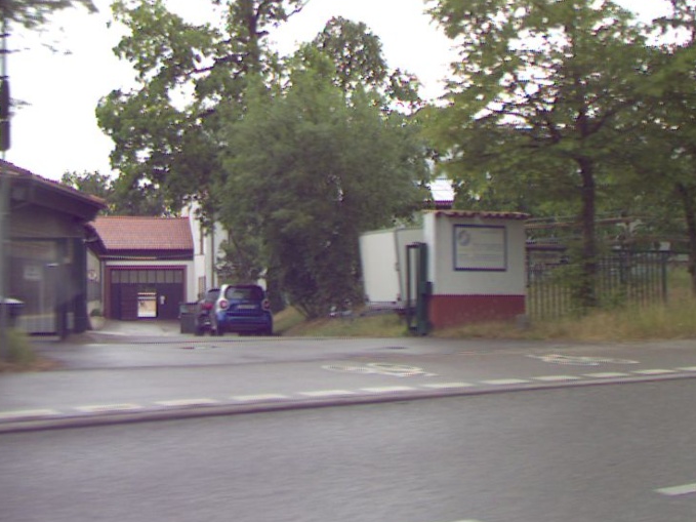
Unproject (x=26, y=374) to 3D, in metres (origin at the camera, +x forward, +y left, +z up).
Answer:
(8.94, 2.94, -1.01)

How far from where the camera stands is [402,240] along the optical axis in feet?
59.8

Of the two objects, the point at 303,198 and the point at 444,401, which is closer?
the point at 444,401

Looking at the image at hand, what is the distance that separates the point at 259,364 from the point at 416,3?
9.63 metres

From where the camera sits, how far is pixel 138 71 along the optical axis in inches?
1646

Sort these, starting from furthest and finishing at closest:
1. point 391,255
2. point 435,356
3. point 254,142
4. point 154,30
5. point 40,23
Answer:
point 154,30, point 254,142, point 391,255, point 40,23, point 435,356

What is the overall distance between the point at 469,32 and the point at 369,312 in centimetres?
720

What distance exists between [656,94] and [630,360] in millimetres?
6352

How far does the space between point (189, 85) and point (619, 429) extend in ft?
116

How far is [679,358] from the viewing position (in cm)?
1171

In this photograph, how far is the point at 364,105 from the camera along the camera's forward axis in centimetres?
2603

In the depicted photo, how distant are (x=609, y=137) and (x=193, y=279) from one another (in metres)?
56.1

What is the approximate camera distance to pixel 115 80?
40.6m

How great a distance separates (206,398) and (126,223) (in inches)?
2754

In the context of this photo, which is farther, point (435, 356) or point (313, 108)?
point (313, 108)

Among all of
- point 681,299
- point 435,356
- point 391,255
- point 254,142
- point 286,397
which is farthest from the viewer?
point 254,142

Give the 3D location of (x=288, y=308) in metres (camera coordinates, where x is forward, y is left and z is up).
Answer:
(33.92, 2.05, -1.52)

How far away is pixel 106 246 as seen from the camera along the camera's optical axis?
2410 inches

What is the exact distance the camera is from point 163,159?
4164cm

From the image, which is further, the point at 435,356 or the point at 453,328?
the point at 453,328

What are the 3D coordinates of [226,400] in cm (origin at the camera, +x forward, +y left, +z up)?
(791, 96, -105)

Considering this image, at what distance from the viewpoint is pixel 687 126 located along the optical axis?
19.0 metres

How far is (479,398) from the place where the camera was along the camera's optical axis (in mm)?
8717
